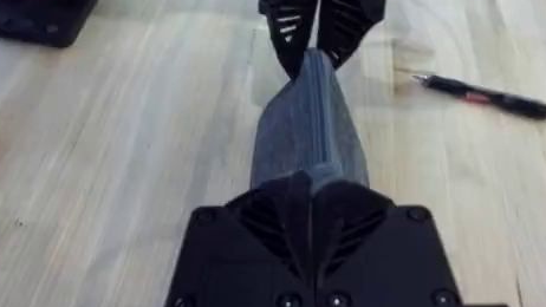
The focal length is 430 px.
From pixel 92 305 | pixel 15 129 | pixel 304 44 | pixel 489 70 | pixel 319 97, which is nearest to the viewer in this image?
pixel 319 97

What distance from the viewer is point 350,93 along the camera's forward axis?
1.279ft

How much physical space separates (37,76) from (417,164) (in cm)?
31.8

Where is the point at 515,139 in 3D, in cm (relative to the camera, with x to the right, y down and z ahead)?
(22.5, -1.3, 38.3)

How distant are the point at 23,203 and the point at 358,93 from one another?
275 mm

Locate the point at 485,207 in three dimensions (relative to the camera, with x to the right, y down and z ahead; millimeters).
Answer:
(173, 44, 339)

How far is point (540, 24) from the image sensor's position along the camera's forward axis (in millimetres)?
486

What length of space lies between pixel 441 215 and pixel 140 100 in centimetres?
25.8

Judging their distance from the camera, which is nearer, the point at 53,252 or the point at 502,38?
the point at 53,252

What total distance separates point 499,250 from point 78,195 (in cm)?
31.1

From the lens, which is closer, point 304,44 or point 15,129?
point 304,44

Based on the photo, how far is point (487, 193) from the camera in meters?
0.347

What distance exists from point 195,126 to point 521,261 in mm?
274

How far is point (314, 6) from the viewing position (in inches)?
11.83

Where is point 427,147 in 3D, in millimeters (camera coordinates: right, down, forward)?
(134, -6, 366)

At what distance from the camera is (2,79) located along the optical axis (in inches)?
14.07

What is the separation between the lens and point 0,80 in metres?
0.356

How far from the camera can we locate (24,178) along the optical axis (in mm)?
313

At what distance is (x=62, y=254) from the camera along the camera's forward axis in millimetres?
288

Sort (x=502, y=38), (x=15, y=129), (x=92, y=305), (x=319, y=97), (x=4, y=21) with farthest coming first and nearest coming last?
(x=502, y=38), (x=4, y=21), (x=15, y=129), (x=92, y=305), (x=319, y=97)

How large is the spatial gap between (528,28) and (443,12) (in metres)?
0.104

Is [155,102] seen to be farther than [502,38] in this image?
No

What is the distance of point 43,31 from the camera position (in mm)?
374
